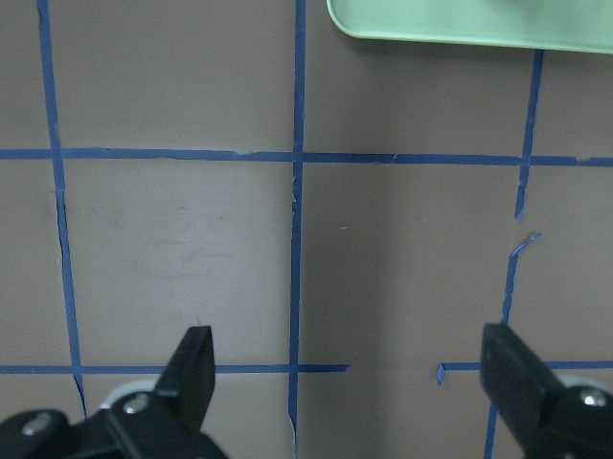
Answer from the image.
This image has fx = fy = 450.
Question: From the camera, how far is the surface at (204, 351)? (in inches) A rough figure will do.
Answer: 5

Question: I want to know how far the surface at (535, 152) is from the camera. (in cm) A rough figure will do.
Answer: 46

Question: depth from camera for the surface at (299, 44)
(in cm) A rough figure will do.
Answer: 42

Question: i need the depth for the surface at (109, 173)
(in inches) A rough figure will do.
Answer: 17

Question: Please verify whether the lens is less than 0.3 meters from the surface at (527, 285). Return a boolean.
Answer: false

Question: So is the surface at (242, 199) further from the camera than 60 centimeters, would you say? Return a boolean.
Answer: false

